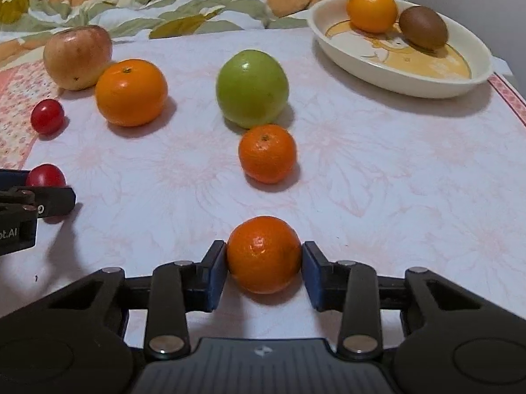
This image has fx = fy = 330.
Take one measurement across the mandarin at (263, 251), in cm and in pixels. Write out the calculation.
True span ≈ 3.4 cm
Endpoints: (263, 216), (263, 295)
Apparent span = 295 − 216 = 79 px
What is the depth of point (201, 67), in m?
0.297
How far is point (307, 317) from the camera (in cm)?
15.0
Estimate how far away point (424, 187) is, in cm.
20.1
